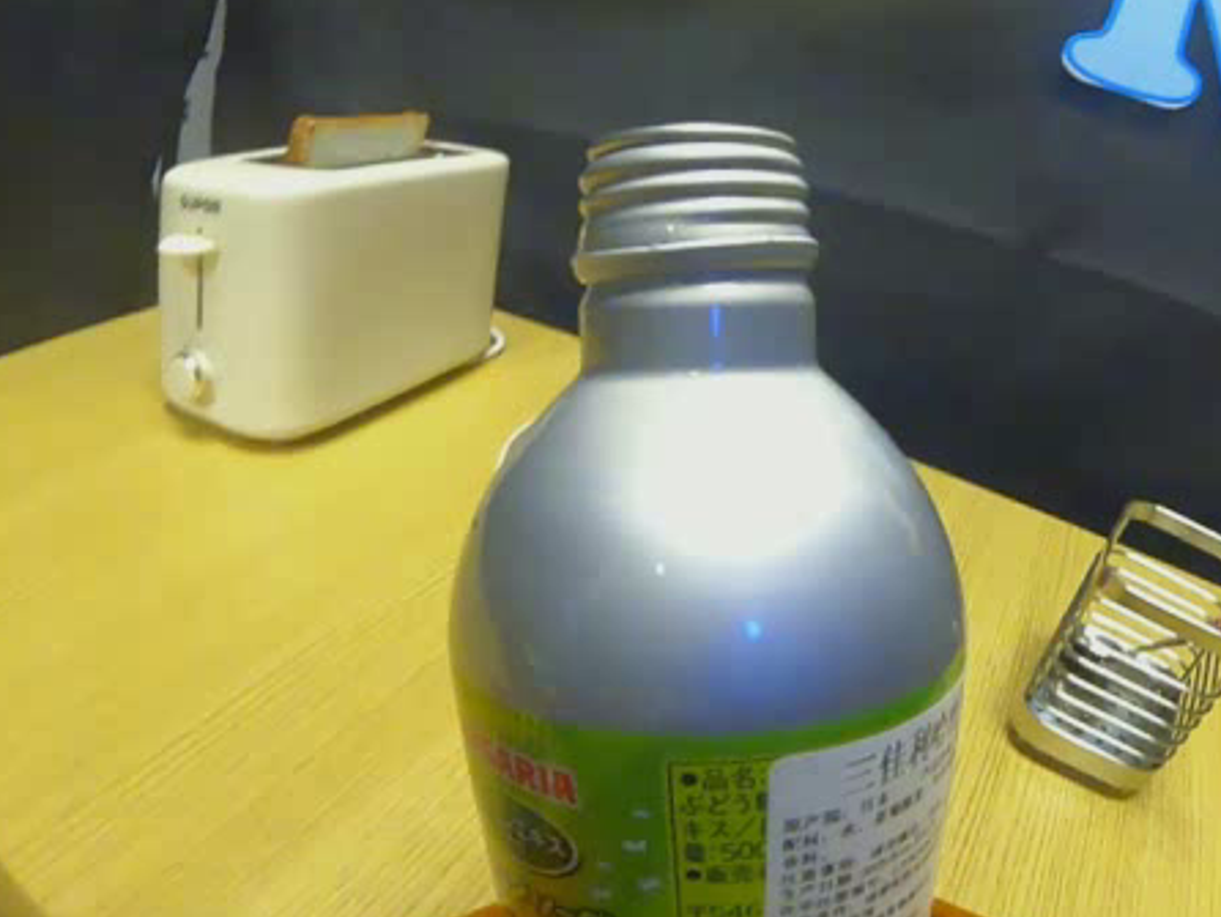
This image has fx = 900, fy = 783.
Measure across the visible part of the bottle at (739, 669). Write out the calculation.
Real span ≈ 5.2 cm
Edges: (455, 669), (959, 669)
Apparent span = 959 − 455 = 504 px
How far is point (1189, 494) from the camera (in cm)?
63.5
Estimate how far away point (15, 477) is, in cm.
40.3
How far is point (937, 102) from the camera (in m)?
0.58
